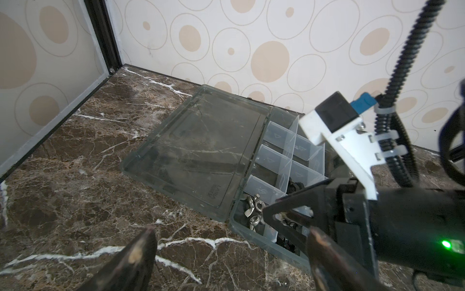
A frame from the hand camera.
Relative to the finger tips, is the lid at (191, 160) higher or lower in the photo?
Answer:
Higher.
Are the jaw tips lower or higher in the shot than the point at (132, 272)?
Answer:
Higher.
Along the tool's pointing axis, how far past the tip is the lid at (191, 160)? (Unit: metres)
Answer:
0.217
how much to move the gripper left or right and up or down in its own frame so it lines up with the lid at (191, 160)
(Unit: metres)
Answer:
left by 0.079, down by 0.087
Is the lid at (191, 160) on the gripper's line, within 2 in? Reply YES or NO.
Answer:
NO.
